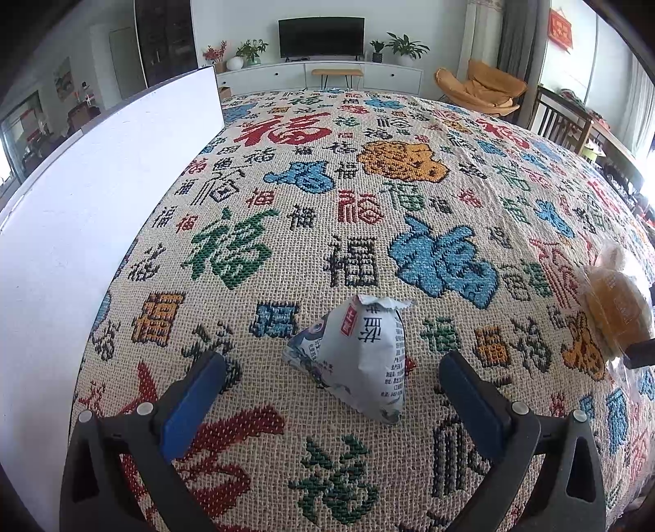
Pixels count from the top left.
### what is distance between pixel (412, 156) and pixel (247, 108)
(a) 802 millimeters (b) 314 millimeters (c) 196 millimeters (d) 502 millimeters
(b)

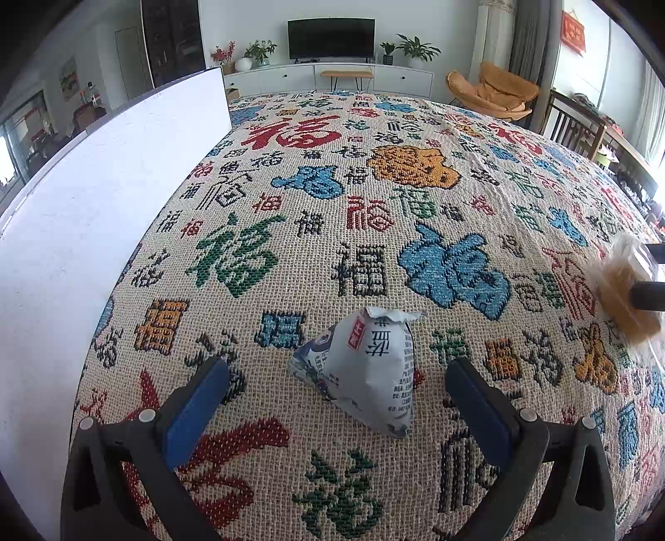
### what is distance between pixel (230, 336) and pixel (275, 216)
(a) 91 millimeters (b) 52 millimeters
(a)

